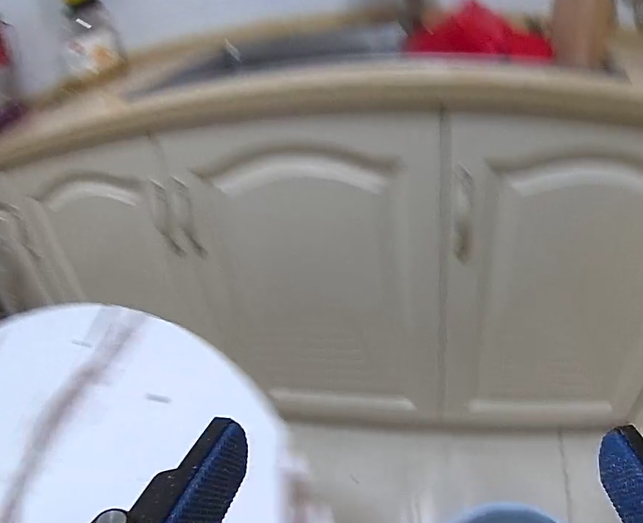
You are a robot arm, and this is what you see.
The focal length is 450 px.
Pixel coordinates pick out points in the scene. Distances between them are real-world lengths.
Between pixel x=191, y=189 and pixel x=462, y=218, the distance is 42.0 centimetres.
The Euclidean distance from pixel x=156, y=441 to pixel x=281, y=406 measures 78.0 centimetres.
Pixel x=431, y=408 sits 93.9 centimetres from the camera.
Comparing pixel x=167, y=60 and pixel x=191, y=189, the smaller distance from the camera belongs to pixel x=191, y=189.
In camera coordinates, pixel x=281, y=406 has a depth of 103.8 centimetres.
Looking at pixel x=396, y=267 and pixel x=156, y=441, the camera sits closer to pixel x=156, y=441.
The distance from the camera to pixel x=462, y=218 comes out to 65.9 centimetres.
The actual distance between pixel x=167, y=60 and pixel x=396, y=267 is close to 82.5 centimetres.
